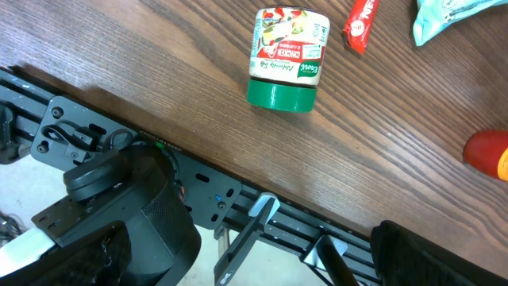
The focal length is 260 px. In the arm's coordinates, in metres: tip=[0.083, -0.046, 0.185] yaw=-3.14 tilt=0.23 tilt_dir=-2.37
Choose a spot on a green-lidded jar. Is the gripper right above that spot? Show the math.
Green-lidded jar: at (291, 28)
Where the gripper would land: (223, 120)
Gap right in the image ~ 0.053 m
Gap up in the image ~ 0.089 m
Image right, in the arm's axes = (cos(yaw), sin(yaw)) = (cos(-3.14), sin(-3.14)) = (-1.000, -0.002)
Image up, in the arm's axes = (-sin(yaw), cos(yaw)) = (0.002, -1.000)
Move = gap right * image right + gap up * image up = 0.053 * (-1.000, -0.002) + 0.089 * (0.002, -1.000) = (-0.053, -0.089) m
Target = tip + move = (0.083, -0.046) + (-0.053, -0.089) = (0.030, -0.135) m
Distance to move = sqrt((-0.053)**2 + (-0.089)**2) = 0.104 m
Lined up (within 0.02 m)? 0.104 >= 0.02, so no
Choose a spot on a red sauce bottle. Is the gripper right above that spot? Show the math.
Red sauce bottle: at (486, 148)
Where the gripper would land: (223, 120)
Gap right in the image ~ 0.324 m
Gap up in the image ~ -0.036 m
Image right, in the arm's axes = (cos(yaw), sin(yaw)) = (cos(-3.14), sin(-3.14)) = (-1.000, -0.002)
Image up, in the arm's axes = (-sin(yaw), cos(yaw)) = (0.002, -1.000)
Move = gap right * image right + gap up * image up = 0.324 * (-1.000, -0.002) + (-0.036) * (0.002, -1.000) = (-0.324, 0.035) m
Target = tip + move = (0.083, -0.046) + (-0.324, 0.035) = (-0.241, -0.011) m
Distance to move = sqrt((-0.324)**2 + 0.035**2) = 0.326 m
Lined up (within 0.02 m)? 0.326 >= 0.02, so no
